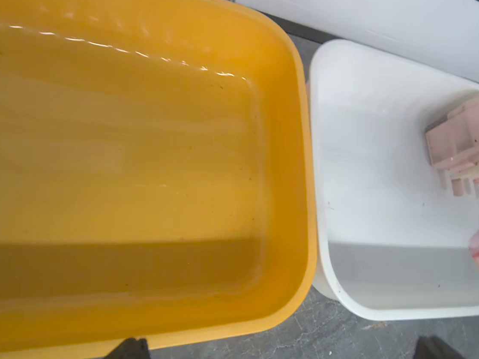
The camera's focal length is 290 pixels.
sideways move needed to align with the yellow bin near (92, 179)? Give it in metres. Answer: left by 0.153
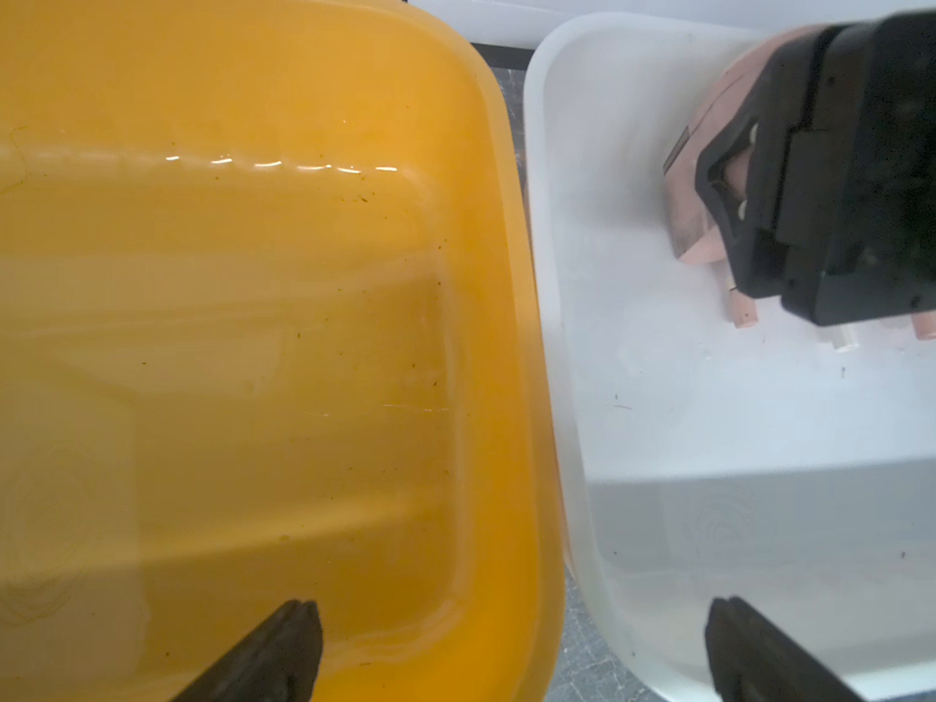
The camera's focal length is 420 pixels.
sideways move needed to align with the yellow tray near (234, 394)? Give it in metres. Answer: left by 0.117
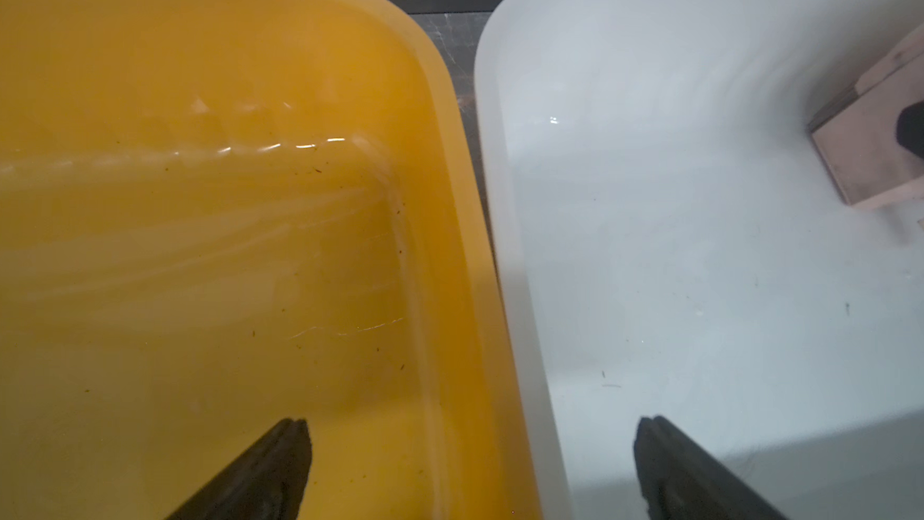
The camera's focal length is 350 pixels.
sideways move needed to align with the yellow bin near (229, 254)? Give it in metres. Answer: left by 0.106
